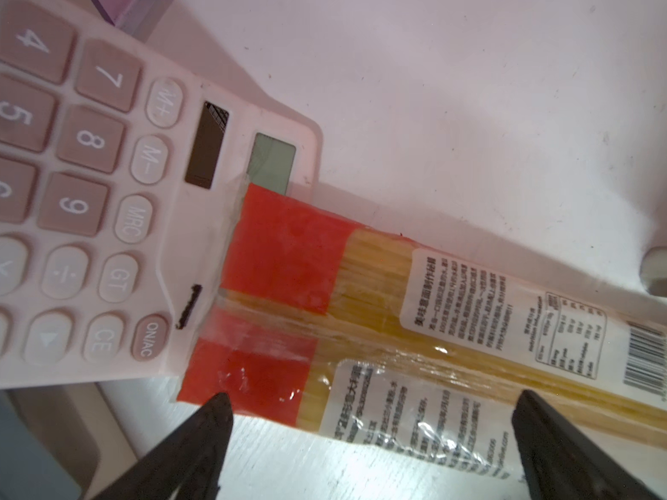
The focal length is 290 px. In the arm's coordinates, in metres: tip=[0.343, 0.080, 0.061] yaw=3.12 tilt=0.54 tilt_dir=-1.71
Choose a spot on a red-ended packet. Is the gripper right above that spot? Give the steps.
Red-ended packet: at (287, 259)
Going straight down, the gripper lands at: (363, 379)
Gap right in the picture ≈ -0.033 m
Gap up in the picture ≈ 0.048 m
Picture right, in the arm's axes = (cos(yaw), sin(yaw)) = (cos(3.12), sin(3.12)) = (-1.000, 0.022)
Picture up, in the arm's axes = (-sin(yaw), cos(yaw)) = (-0.022, -1.000)
Move = gap right × picture right + gap up × picture up = -0.033 × (-1.000, 0.022) + 0.048 × (-0.022, -1.000) = (0.032, -0.049) m
New position = tip + move = (0.343, 0.080) + (0.032, -0.049) = (0.375, 0.031) m
Length of the move = √(0.032² + (-0.049)²) = 0.059 m
Lined up (within 0.02 m)? 0.059 ≥ 0.02, so no
